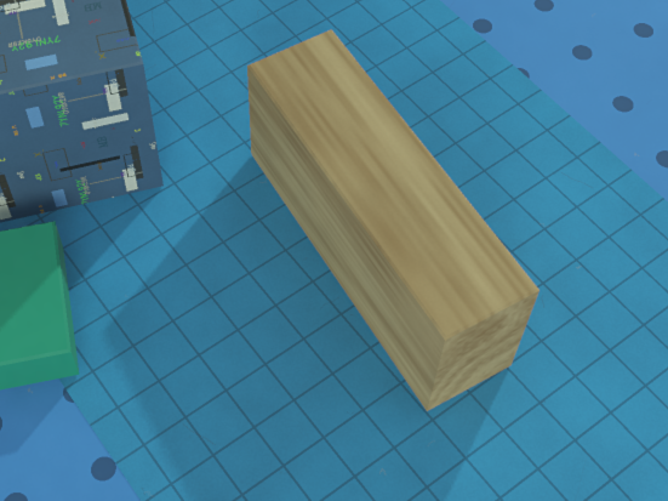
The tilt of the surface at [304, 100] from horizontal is 0 deg.
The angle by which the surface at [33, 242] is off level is 0 deg.
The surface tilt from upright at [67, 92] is 0 deg.
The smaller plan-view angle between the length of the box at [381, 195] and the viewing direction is 34 deg.
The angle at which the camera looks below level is 58 deg.
